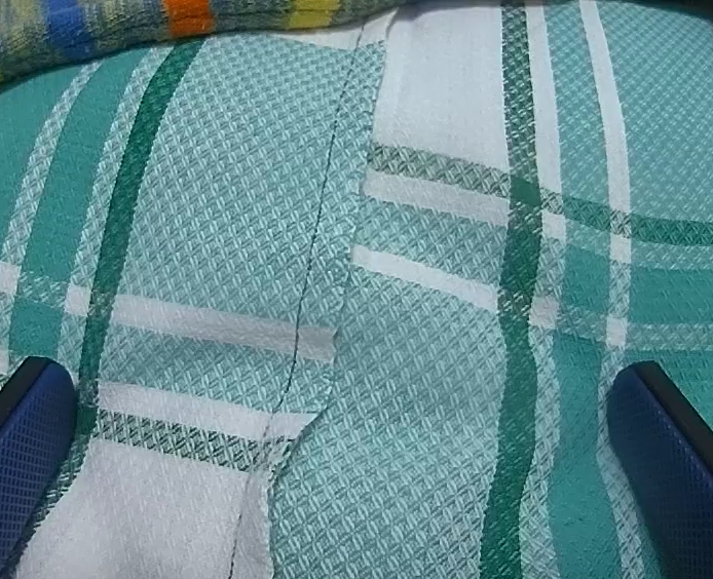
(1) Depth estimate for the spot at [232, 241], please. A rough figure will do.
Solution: About 10 cm
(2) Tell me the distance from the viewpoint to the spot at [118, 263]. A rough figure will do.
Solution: About 10 cm
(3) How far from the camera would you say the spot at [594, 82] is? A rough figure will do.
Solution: About 13 cm
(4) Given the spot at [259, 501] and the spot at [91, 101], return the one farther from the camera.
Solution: The spot at [91, 101]
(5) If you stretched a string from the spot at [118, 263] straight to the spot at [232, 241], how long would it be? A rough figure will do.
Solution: About 2 cm
